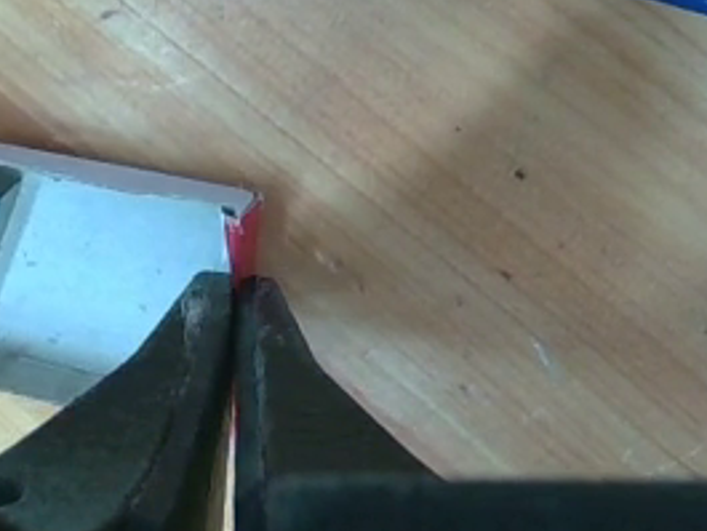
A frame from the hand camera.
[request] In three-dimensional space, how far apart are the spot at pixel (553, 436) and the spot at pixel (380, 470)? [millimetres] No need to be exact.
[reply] about 78 mm
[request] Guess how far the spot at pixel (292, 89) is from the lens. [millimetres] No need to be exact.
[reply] about 140 mm
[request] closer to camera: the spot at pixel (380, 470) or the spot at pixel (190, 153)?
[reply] the spot at pixel (380, 470)
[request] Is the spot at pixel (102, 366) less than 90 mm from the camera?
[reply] nope
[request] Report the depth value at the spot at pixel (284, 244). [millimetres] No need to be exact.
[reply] about 150 mm
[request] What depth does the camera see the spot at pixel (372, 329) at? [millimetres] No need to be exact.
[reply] about 154 mm
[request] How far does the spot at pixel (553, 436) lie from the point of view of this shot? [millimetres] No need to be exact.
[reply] about 155 mm
